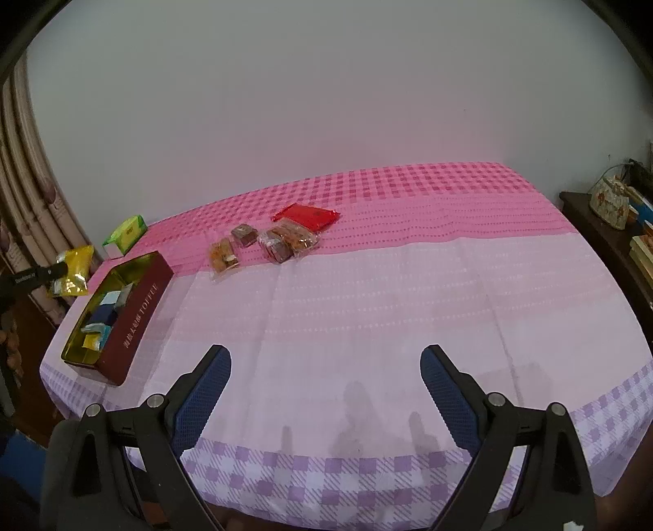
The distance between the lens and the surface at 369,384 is 19.4 centimeters.
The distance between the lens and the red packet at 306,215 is 39.6 centimeters.
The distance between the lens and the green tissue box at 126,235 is 55.6 centimeters.
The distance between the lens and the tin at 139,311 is 30.1 centimeters.
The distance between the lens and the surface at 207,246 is 43.2 centimeters.
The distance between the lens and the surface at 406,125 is 44.4 centimeters.
